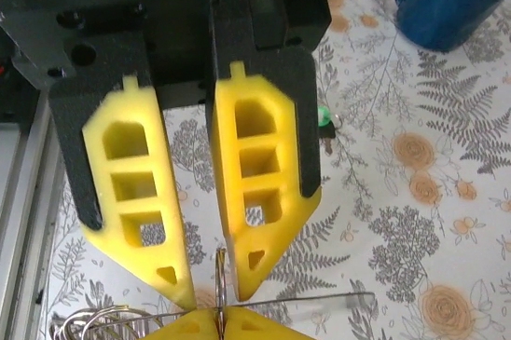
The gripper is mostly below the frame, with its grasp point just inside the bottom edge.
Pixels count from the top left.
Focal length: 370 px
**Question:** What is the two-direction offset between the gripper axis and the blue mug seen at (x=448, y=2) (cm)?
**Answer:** Right: 22.7 cm, up: 8.8 cm

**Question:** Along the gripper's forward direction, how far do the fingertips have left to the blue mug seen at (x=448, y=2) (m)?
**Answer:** 0.322 m

